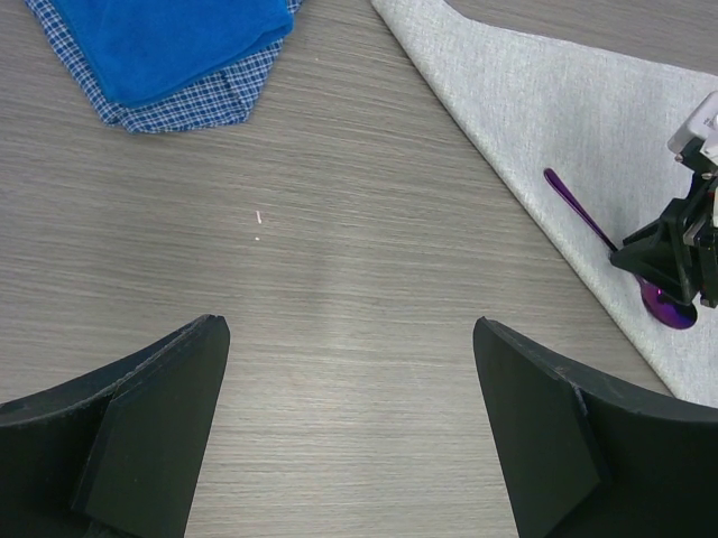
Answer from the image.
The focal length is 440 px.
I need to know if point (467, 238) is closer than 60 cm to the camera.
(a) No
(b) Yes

b

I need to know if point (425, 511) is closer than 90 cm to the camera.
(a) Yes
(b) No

a

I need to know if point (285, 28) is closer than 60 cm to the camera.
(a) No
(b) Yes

b

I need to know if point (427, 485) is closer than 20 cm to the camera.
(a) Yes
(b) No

b

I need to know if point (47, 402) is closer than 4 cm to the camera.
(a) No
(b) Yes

a

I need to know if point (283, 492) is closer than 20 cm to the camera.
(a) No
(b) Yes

a

